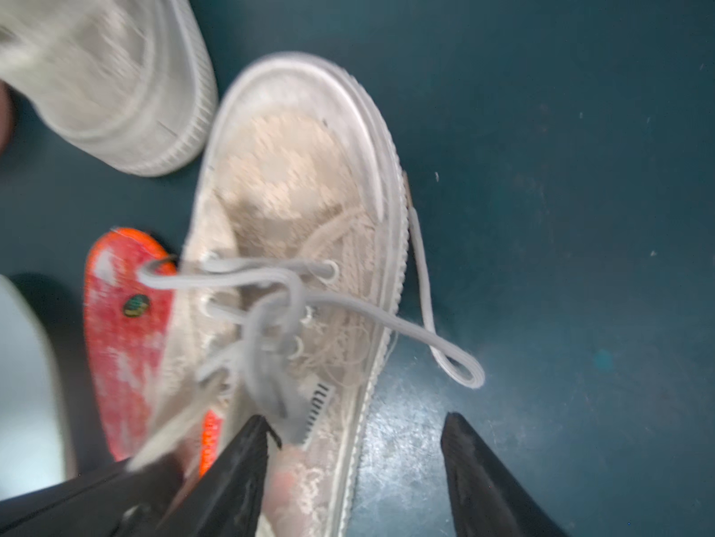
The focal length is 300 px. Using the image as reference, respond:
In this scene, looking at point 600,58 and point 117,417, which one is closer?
point 600,58

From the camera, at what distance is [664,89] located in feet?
0.497

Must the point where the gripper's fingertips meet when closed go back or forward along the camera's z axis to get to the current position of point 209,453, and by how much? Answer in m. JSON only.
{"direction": "forward", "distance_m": 0.028}

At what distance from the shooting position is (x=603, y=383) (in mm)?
155

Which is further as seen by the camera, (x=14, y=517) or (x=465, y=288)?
(x=465, y=288)

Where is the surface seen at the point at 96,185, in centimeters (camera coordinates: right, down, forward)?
(-17.4, -5.1, 19.2)

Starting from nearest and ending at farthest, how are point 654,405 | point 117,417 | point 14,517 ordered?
point 14,517, point 654,405, point 117,417

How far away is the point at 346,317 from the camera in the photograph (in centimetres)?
11.5

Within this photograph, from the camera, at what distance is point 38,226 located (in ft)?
0.650

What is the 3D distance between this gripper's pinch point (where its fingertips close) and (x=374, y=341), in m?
0.032

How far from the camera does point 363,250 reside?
0.118m

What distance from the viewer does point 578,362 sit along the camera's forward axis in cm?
15.7

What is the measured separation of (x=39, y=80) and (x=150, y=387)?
0.483 ft

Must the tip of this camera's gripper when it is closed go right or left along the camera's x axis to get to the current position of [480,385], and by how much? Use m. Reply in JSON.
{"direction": "right", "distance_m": 0.068}

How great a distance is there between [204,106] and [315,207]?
9.7cm

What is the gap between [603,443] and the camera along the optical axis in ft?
0.510

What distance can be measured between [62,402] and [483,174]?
27.8cm

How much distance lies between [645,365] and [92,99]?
0.282m

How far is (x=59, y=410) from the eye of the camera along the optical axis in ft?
0.577

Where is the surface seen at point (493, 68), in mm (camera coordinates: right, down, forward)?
(72, -99, 161)

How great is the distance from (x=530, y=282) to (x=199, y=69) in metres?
0.206

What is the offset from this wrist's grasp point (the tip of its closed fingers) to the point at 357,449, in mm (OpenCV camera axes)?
(3, 15, 21)

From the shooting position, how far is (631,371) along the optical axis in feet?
0.505

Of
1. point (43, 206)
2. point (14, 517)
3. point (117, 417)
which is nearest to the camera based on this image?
point (14, 517)

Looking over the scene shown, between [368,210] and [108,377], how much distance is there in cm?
18.7

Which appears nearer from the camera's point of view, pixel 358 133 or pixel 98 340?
pixel 358 133

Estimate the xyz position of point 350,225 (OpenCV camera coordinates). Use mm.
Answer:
(-3, -16, 121)
